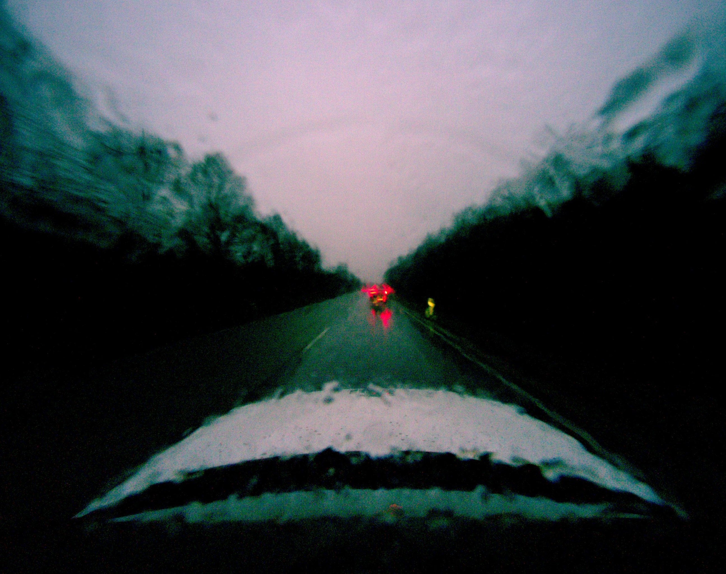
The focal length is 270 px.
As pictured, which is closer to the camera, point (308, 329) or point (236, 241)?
point (308, 329)

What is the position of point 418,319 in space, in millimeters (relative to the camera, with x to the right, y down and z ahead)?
(2358, 1560, 12624)

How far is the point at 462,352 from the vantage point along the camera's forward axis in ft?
21.1

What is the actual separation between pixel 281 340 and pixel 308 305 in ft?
51.9

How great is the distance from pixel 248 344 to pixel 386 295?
16845 millimetres

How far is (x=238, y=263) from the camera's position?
71.4 ft

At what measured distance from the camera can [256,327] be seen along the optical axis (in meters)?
10.5

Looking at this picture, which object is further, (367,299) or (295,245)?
(295,245)

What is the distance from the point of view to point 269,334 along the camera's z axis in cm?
903

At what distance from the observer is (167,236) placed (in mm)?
15224

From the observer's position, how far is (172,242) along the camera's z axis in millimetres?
15407

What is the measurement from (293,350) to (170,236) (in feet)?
44.9

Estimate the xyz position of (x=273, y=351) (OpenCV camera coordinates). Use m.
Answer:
(-2.29, 1.58, 6.56)

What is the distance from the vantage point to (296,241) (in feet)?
132

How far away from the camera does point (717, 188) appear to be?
9364 mm

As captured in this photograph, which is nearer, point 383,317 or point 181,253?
point 181,253

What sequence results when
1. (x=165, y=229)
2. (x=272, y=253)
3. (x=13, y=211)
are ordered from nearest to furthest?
1. (x=13, y=211)
2. (x=165, y=229)
3. (x=272, y=253)

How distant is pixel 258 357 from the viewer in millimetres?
6049

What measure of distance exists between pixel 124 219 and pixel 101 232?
7.21 metres

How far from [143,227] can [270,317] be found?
366 inches

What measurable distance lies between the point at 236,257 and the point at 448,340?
19.0m

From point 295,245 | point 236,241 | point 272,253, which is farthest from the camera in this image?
point 295,245

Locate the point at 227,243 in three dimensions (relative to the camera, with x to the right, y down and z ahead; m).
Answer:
(-12.32, -3.58, 23.70)
